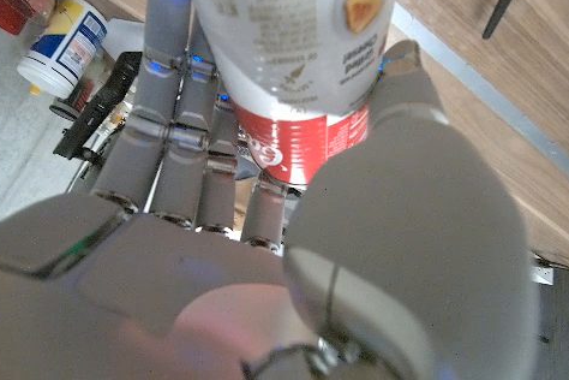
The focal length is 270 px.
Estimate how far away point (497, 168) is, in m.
0.415
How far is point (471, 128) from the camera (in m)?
0.357
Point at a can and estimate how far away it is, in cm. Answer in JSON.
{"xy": [58, 57], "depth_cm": 60.5}
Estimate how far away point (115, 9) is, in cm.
62.5
